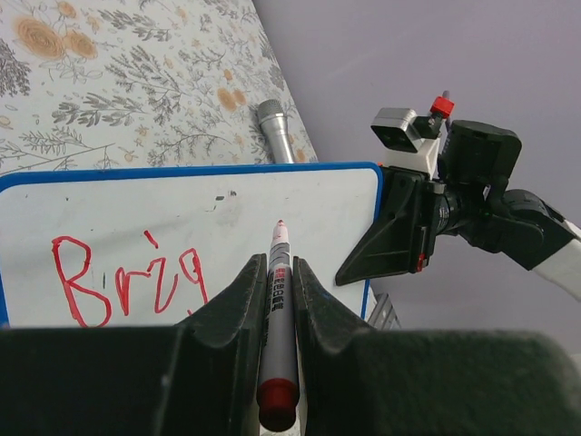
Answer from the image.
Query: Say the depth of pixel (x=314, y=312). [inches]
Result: Looks like 3.4 inches.
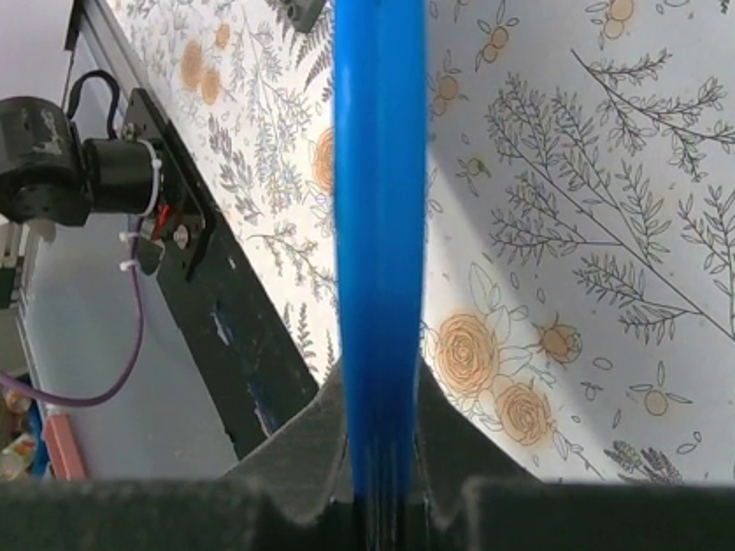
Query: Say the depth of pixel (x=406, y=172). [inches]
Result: Looks like 2.6 inches.
